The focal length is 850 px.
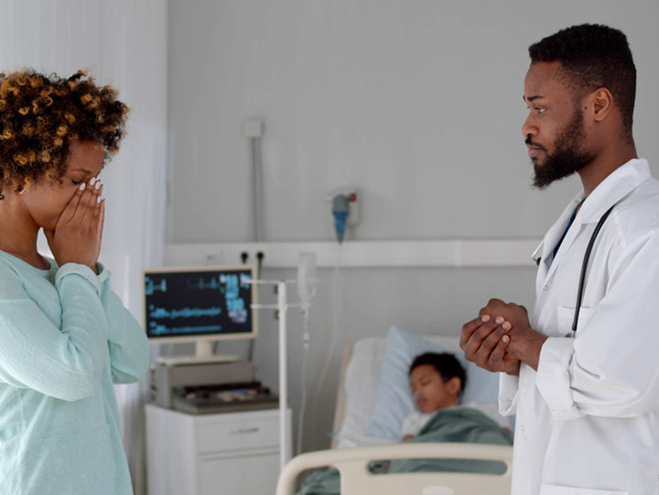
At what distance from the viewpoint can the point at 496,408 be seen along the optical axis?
3.03m

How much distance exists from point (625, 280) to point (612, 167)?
26cm

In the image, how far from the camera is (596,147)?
1.33 m

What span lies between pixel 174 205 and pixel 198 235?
0.55ft

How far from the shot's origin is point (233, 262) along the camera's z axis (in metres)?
3.65

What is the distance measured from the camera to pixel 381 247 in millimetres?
3580

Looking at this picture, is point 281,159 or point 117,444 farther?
point 281,159

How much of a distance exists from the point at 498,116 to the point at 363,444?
4.89 feet

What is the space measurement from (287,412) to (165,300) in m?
0.66

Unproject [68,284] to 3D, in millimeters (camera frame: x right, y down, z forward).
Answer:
(-414, 59, 1349)

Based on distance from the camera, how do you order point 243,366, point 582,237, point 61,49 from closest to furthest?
point 582,237 < point 61,49 < point 243,366

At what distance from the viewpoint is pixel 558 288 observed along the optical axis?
1.31 m

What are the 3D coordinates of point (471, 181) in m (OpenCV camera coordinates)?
(0.60, -0.28, 3.59)

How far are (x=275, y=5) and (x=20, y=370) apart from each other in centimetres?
277

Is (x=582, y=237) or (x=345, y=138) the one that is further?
(x=345, y=138)

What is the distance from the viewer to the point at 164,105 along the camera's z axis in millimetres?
3669

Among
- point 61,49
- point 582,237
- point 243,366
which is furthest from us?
point 243,366

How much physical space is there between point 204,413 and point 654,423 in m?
2.07

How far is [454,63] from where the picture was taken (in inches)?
142

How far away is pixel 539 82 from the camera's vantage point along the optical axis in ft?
4.45

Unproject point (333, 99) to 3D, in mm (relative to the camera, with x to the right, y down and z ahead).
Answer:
(18, -639, 3662)

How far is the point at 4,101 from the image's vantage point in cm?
134

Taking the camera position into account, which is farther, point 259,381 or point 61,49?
point 259,381
